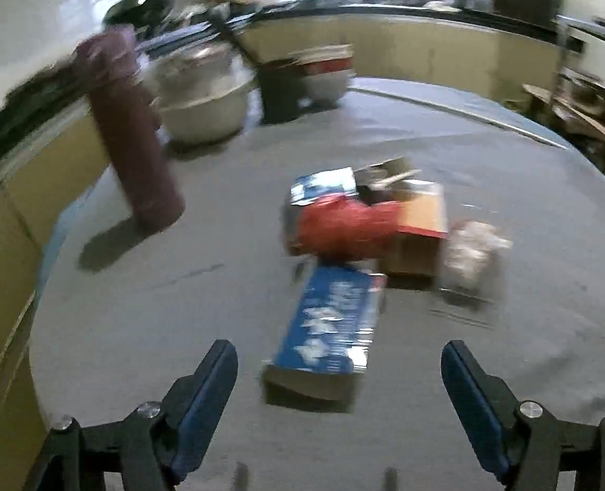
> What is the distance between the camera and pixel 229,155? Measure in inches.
18.3 inches or so.
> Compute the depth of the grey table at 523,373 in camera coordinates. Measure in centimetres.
The grey table at 523,373 sits about 18.3 centimetres away.
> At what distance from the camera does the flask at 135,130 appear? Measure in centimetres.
27.4 centimetres.
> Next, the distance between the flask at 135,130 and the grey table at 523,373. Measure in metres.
They're about 0.396 metres apart.
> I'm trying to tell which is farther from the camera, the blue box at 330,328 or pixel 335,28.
Pixel 335,28 is more distant.
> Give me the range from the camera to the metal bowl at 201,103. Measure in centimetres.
About 43.1 centimetres.
